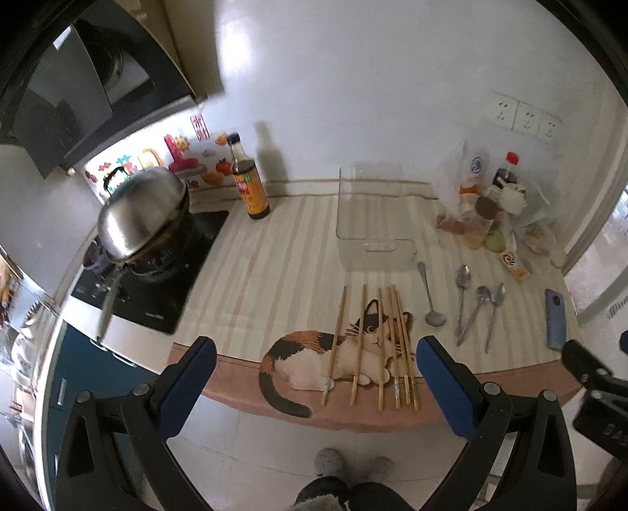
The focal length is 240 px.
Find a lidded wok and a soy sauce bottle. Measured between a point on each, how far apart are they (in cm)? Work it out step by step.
Lidded wok: at (143, 212), depth ≈ 41.5 cm
Soy sauce bottle: at (249, 180), depth ≈ 52.0 cm
Gap across the image ≈ 23.4 cm
Depth gap = 52.0 - 41.5 = 10.5 cm
Distance = sqrt(gap across the image^2 + depth gap^2) = sqrt(23.4^2 + 10.5^2) = 25.6 cm
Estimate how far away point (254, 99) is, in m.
0.442
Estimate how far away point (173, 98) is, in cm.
35.5
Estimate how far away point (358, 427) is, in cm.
32.8
